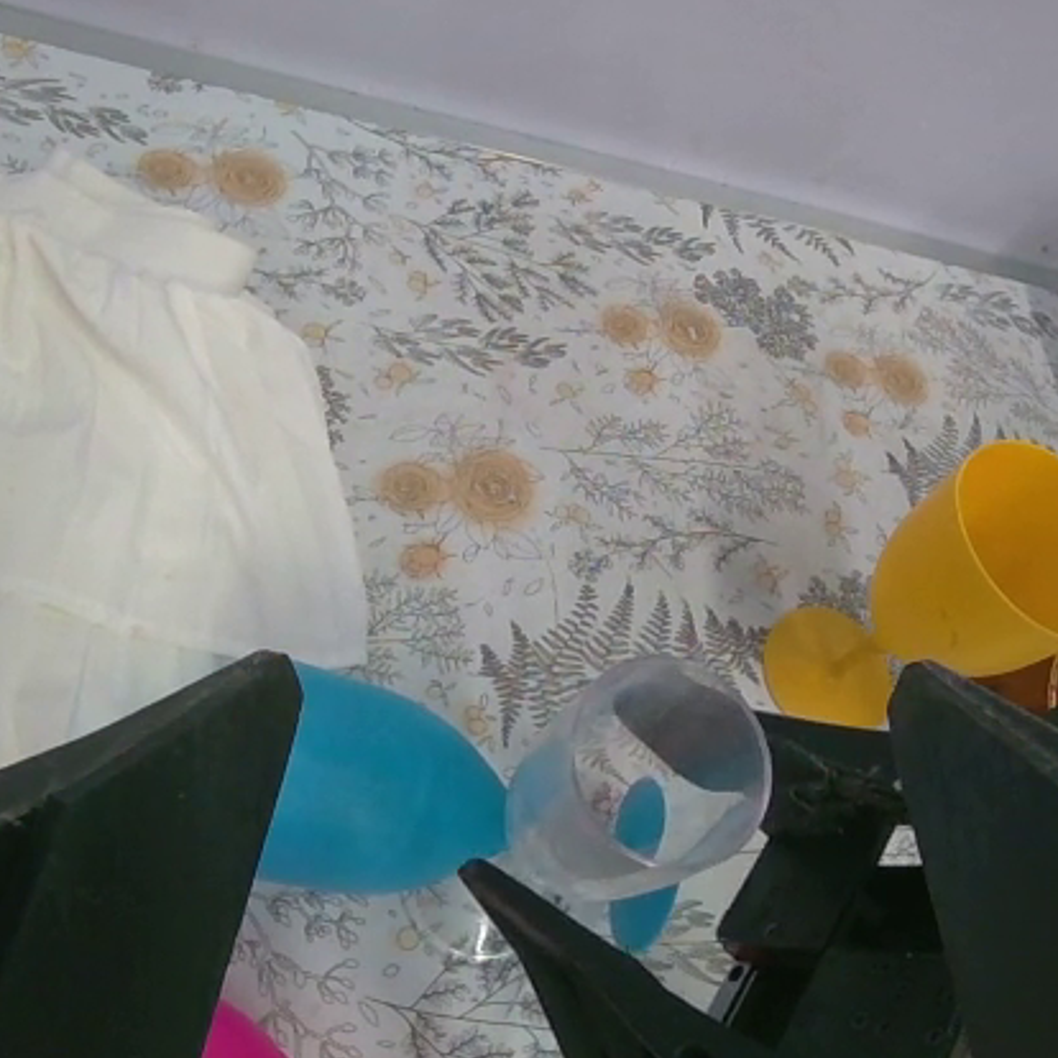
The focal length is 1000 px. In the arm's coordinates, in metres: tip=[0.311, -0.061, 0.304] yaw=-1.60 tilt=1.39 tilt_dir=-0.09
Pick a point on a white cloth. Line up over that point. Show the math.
White cloth: at (65, 502)
Where the gripper would land: (348, 936)
Error right in the picture: about -0.130 m
Error up in the picture: about 0.143 m
Picture right, in the arm's axes = (cos(yaw), sin(yaw)) = (cos(-1.60), sin(-1.60)) = (-0.029, -1.000)
Picture up, in the arm's axes = (-sin(yaw), cos(yaw)) = (1.000, -0.029)
Move = error right * picture right + error up * picture up = -0.130 * (-0.029, -1.000) + 0.143 * (1.000, -0.029) = (0.147, 0.126) m
Goal = tip + move = (0.311, -0.061) + (0.147, 0.126) = (0.458, 0.065) m
Distance to move = sqrt(0.147^2 + 0.126^2) = 0.194 m
Lined up already (within 0.02 m)? 0.194 >= 0.02, so no
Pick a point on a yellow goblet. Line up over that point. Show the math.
Yellow goblet: at (954, 566)
Where the gripper would land: (348, 936)
Error right in the picture: about 0.189 m
Error up in the picture: about 0.119 m
Picture right, in the arm's axes = (cos(yaw), sin(yaw)) = (cos(-1.60), sin(-1.60)) = (-0.029, -1.000)
Picture up, in the arm's axes = (-sin(yaw), cos(yaw)) = (1.000, -0.029)
Move = error right * picture right + error up * picture up = 0.189 * (-0.029, -1.000) + 0.119 * (1.000, -0.029) = (0.114, -0.192) m
Goal = tip + move = (0.311, -0.061) + (0.114, -0.192) = (0.425, -0.253) m
Distance to move = sqrt(0.114^2 + (-0.192)^2) = 0.223 m
Lined up already (within 0.02 m)? 0.223 >= 0.02, so no
